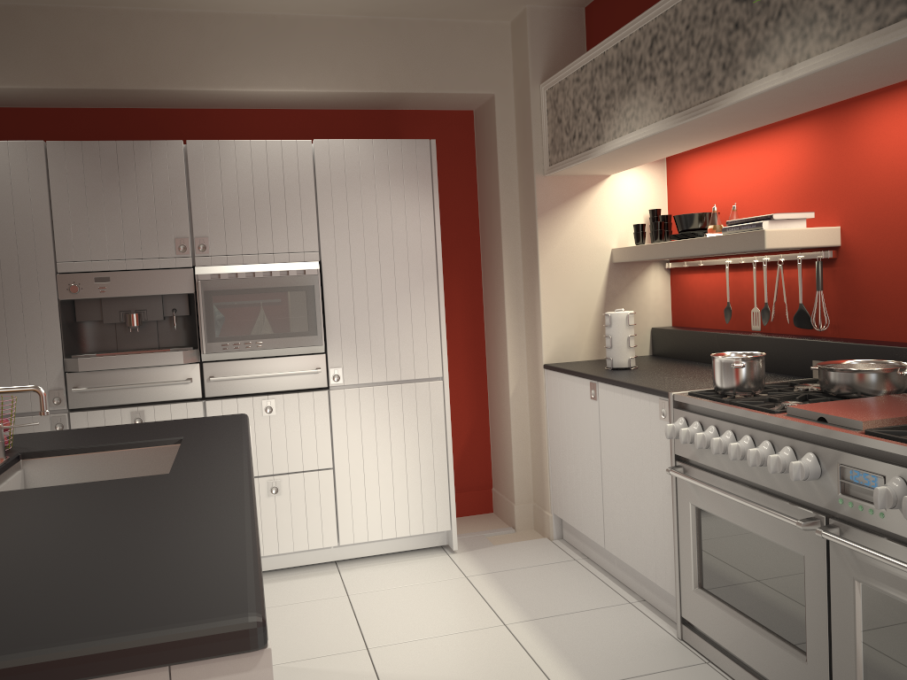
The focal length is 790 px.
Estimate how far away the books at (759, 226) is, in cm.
347.7
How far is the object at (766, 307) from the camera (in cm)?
374.6
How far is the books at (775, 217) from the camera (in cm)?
346.4
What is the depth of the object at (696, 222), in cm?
406.3
